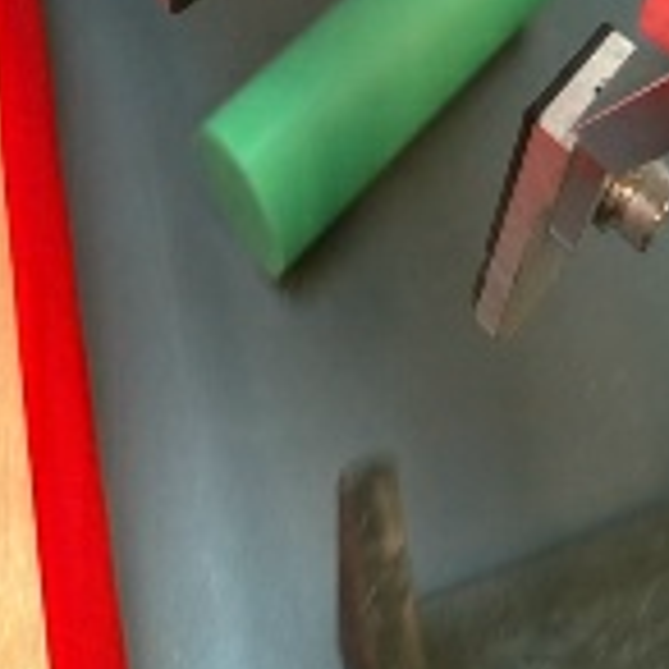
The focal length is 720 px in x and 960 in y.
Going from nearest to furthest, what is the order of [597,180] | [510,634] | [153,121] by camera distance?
[597,180], [510,634], [153,121]

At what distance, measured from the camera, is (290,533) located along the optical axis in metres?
0.157

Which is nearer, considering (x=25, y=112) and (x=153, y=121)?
(x=25, y=112)

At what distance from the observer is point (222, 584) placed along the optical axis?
154mm

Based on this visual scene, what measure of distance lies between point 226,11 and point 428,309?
0.311 ft

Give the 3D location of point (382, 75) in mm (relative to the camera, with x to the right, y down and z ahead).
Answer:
(11, -45, 165)

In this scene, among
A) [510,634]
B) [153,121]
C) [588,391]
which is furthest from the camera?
[153,121]

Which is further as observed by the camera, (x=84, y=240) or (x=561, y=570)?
(x=84, y=240)

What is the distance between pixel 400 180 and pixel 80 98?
0.307ft

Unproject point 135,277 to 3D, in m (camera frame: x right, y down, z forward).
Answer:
(-0.051, -0.011, 0.179)

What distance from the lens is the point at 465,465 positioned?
0.163m

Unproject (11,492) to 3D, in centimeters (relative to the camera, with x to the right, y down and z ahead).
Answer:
(-5.0, 1.8, 10.8)

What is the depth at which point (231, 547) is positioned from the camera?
0.156m

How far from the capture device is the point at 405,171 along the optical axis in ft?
0.624

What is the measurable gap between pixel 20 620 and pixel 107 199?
0.343 feet

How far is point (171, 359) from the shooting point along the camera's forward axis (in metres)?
0.171

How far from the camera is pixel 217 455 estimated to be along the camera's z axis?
0.163 metres

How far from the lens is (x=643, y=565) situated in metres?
0.149

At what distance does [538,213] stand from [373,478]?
43 millimetres

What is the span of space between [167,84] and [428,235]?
3.22 inches

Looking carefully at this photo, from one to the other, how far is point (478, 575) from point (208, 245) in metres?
0.087

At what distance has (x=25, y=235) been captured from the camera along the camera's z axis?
0.136 metres

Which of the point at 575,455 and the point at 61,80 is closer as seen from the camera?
the point at 575,455
